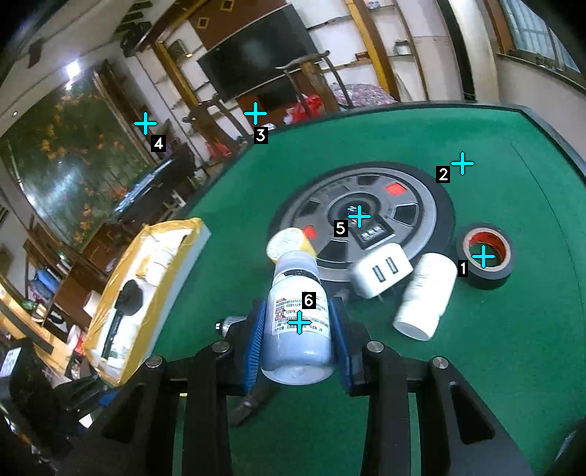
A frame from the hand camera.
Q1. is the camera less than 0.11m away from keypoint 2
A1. nope

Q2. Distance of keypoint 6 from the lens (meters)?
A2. about 0.090m

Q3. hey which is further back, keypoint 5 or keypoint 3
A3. keypoint 3

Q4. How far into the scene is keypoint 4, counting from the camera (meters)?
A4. about 2.388m

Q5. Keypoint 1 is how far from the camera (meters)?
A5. about 0.144m

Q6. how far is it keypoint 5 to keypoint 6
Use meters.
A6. about 0.181m

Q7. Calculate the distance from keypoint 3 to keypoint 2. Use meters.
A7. about 2.511m

